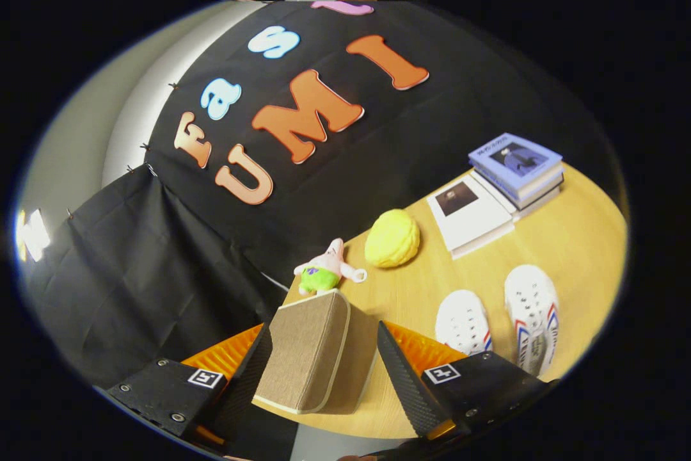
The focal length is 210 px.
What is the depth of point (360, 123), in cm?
63.1
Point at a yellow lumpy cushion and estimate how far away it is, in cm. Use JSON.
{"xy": [392, 242], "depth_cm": 49.5}
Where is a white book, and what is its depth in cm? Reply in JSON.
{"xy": [472, 216], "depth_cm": 41.2}
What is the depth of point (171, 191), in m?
1.059
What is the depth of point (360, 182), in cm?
79.1
